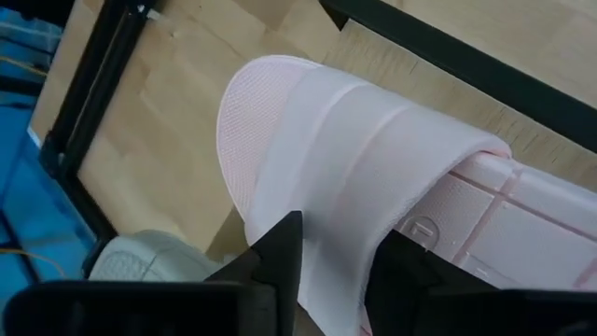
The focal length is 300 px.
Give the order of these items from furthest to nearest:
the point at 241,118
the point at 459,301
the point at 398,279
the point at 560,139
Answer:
the point at 560,139, the point at 241,118, the point at 398,279, the point at 459,301

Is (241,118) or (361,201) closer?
(361,201)

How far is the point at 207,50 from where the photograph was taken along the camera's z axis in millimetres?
400

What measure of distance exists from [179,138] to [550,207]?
0.423m

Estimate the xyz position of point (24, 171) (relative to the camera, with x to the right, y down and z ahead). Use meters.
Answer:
(-2.020, 0.005, 2.182)

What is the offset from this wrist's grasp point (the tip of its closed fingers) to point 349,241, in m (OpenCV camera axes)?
(0.004, 0.002, -0.021)

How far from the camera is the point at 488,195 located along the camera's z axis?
0.294 ft

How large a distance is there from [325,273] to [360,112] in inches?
2.08

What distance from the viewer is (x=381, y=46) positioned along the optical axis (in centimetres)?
30.9

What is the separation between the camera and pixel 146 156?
455 mm

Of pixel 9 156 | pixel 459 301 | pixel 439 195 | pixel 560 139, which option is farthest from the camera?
pixel 9 156

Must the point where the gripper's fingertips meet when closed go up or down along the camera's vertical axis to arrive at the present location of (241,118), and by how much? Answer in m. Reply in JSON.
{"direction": "up", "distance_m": 0.042}

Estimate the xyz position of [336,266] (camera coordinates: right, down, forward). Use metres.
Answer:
(0.011, 0.029, 0.093)

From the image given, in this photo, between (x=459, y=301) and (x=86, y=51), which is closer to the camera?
(x=459, y=301)

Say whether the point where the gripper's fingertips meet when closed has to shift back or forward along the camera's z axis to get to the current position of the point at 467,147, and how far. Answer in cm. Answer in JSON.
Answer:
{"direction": "back", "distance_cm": 3.0}

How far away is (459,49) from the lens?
0.272m

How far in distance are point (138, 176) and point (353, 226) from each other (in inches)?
18.14

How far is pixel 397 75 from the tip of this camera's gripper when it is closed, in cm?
24.2

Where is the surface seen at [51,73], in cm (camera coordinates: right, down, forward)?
(-44.4, -17.3, 53.1)

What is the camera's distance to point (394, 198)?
0.080 meters

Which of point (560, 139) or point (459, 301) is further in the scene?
point (560, 139)

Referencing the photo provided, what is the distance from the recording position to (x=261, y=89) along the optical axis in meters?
0.129

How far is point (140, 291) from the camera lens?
34 mm

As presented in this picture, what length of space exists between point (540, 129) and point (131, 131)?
0.516 meters

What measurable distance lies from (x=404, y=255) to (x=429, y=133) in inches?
1.40

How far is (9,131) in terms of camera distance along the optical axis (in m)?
2.217

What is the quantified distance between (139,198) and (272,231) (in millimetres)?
452
